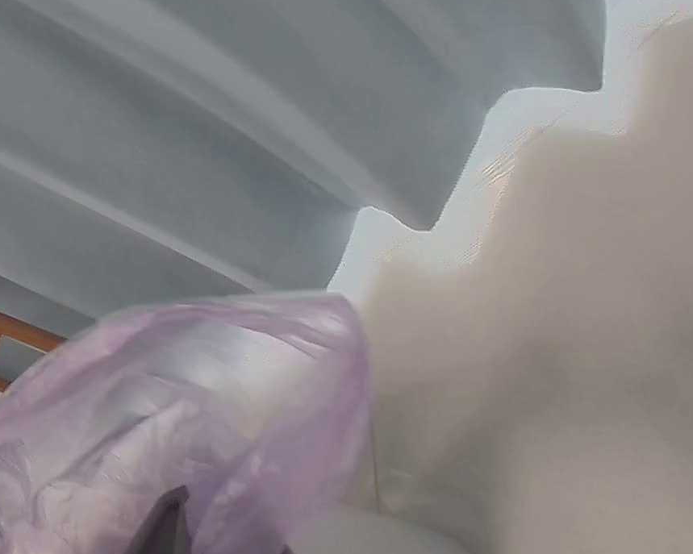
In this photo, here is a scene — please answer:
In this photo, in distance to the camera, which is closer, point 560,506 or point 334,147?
point 560,506

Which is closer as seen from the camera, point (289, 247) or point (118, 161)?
point (118, 161)

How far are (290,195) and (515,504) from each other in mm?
383

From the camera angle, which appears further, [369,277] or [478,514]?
[369,277]

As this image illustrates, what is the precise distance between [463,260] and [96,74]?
1.335ft

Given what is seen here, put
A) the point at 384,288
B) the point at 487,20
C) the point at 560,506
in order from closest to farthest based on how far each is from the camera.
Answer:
the point at 560,506 < the point at 487,20 < the point at 384,288

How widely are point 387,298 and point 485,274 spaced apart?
0.378 feet

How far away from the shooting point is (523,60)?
0.39 m

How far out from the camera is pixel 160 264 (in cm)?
51.2

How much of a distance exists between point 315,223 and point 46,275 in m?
0.36

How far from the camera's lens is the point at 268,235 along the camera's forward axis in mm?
485

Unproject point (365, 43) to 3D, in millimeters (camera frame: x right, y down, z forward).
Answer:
(27, -207, 355)

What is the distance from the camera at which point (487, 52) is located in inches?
15.38

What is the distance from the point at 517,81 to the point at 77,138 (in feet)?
1.49

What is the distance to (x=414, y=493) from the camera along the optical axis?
36.2 cm

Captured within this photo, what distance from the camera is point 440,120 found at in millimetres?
419

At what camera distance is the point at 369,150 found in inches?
15.18

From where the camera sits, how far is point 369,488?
0.41 m

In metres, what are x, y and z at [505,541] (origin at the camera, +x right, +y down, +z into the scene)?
(0.126, 0.186, 0.279)

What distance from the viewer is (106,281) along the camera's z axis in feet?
1.60

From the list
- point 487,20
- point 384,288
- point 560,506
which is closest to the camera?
point 560,506

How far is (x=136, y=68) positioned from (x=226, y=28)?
142 millimetres

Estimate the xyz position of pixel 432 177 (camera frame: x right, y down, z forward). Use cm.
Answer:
(9.0, -10.0, 43.3)
